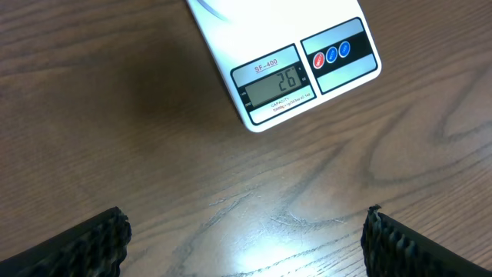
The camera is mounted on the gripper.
[request] How far do the fingertips need to slide left or right to match up with the scale at pixel column 293, row 47?
(a) left 43 millimeters
(b) right 43 millimeters
[reply] b
[request] Operator question: is the display at pixel column 280, row 83 on the right of the gripper?
(a) No
(b) Yes
[reply] b
[request] Camera frame question: should the TCP go up or down to point at the scale at pixel column 293, row 47?
(a) down
(b) up
[reply] b
[request] How far off is the display at pixel column 280, row 83 from whoever took this picture?
(a) 232 millimeters
(b) 365 millimeters
(c) 574 millimeters
[reply] a
